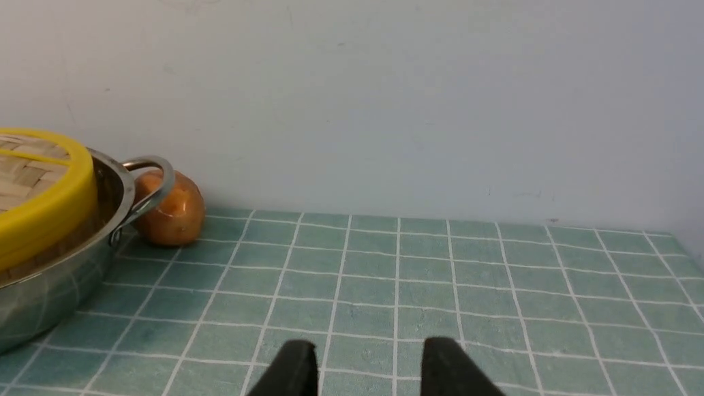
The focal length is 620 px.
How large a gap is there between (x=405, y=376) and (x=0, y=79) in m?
0.455

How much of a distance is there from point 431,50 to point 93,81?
12.03 inches

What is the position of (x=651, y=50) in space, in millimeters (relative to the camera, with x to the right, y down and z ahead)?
(250, -123, 525)

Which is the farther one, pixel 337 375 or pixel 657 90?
pixel 657 90

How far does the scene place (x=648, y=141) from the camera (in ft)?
1.846

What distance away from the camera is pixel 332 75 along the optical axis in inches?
21.77

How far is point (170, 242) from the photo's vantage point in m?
0.533

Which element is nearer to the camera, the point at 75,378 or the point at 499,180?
the point at 75,378

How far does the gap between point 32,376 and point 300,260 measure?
0.220 m

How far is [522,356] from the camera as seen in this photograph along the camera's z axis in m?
0.429

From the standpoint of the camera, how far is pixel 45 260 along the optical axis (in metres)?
0.406

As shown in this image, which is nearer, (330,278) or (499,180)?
(330,278)

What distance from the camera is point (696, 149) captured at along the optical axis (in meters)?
0.563

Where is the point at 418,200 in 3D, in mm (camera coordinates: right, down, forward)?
(65, 3, 604)

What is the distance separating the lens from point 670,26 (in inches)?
20.32

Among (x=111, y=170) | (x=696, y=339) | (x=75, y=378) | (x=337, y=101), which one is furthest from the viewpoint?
(x=337, y=101)

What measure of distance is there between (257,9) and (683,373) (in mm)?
429

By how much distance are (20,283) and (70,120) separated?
0.847 feet

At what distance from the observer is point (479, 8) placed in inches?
20.44

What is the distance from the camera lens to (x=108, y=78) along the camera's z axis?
567 millimetres

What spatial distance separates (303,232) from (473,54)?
220 mm

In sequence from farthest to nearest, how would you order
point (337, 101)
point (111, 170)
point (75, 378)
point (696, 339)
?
1. point (337, 101)
2. point (111, 170)
3. point (696, 339)
4. point (75, 378)

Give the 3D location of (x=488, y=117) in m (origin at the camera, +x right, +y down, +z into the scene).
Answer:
(0.123, -0.072, 0.561)
